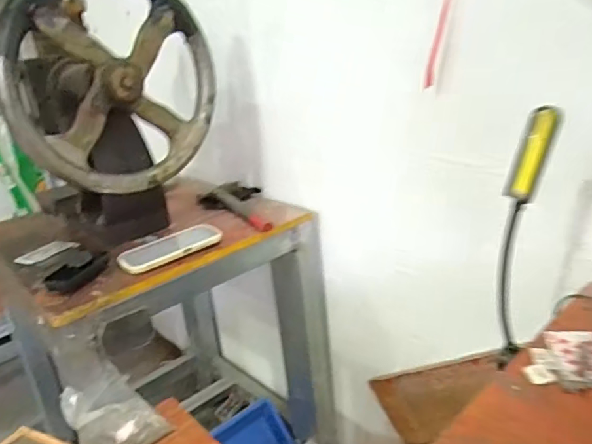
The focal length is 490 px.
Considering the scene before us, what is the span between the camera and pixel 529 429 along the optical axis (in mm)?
401

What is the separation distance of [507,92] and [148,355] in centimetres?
162.6

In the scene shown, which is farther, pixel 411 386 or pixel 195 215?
pixel 195 215

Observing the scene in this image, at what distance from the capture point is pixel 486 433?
0.40 meters

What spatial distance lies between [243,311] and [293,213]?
538 mm

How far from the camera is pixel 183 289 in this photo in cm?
81.5

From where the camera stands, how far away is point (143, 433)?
729 mm

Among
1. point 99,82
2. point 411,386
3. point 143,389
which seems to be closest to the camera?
point 99,82

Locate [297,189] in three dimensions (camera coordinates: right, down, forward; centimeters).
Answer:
(0.3, -6.8, 101.9)

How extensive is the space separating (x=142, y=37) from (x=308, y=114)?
323 millimetres

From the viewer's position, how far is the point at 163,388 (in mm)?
1563

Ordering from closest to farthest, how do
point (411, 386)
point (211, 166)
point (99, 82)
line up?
1. point (99, 82)
2. point (411, 386)
3. point (211, 166)

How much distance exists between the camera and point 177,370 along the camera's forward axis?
5.197 feet

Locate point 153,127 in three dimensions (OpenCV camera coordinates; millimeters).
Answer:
(-264, -175, 903)

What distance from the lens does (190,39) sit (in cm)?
88.6

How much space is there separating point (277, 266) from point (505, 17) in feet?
2.05

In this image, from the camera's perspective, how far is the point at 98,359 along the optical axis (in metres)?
0.73

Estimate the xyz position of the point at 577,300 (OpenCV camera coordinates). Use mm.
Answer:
(339, 94, 587)

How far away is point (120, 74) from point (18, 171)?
1364mm

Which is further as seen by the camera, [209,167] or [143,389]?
[143,389]

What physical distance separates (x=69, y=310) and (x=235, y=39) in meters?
0.64

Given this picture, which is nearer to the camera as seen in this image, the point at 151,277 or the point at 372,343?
the point at 151,277

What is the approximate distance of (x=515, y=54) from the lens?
644 mm
